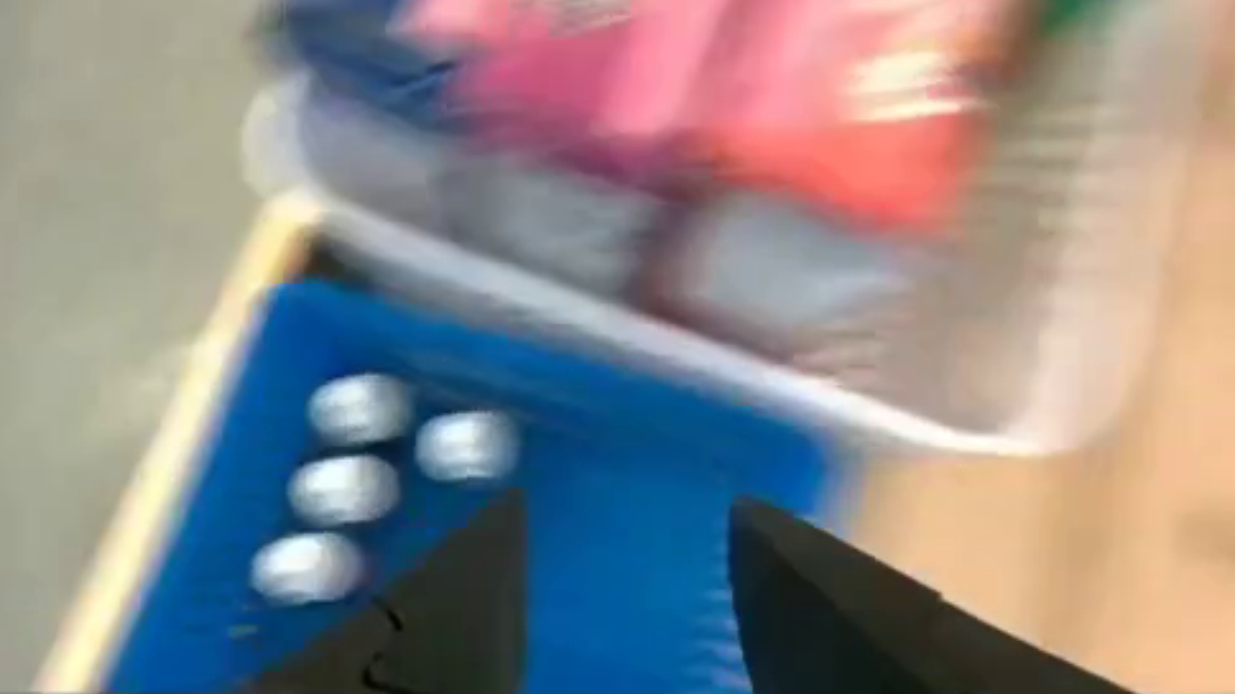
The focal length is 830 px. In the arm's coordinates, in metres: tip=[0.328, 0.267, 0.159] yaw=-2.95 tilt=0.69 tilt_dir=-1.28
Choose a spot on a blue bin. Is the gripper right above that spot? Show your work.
Blue bin: pixel (623, 583)
Going straight down, the gripper lands at: (631, 606)
Gap right in the image ≈ -0.003 m
Gap up in the image ≈ 0.007 m
Image right, in the arm's axes = (cos(yaw), sin(yaw)) = (cos(-2.95), sin(-2.95)) = (-0.982, -0.190)
Image up, in the arm's axes = (-sin(yaw), cos(yaw)) = (0.190, -0.982)
Move = gap right · image right + gap up · image up = -0.003 · (-0.982, -0.190) + 0.007 · (0.190, -0.982) = (0.004, -0.006) m
New position = tip + move = (0.328, 0.267) + (0.004, -0.006) = (0.332, 0.261) m
Distance to move = √(0.004² + (-0.006)²) = 0.007 m
Lined up (within 0.02 m)? 0.007 < 0.02, so yes
